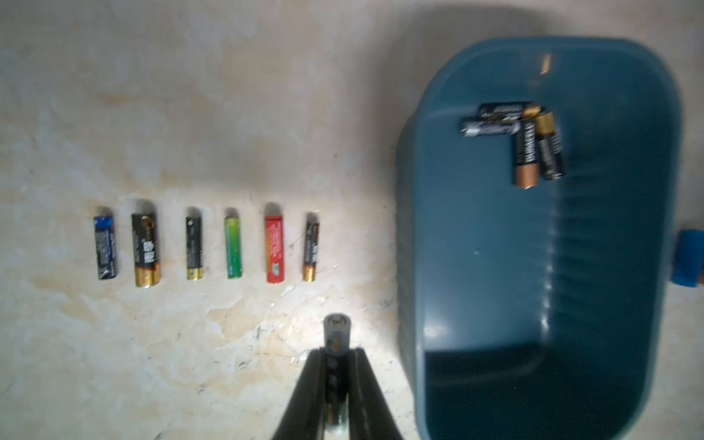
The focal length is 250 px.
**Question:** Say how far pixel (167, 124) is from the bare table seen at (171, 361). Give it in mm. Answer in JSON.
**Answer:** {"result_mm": 168}

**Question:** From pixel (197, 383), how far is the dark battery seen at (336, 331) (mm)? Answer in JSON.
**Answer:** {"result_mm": 181}

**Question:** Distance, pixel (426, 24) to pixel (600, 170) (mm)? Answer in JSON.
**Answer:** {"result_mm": 161}

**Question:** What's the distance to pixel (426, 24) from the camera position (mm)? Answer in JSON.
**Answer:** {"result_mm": 186}

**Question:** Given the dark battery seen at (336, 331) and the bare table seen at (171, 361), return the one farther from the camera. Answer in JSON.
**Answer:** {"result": "bare table"}

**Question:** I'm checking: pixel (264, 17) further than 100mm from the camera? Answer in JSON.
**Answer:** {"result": true}

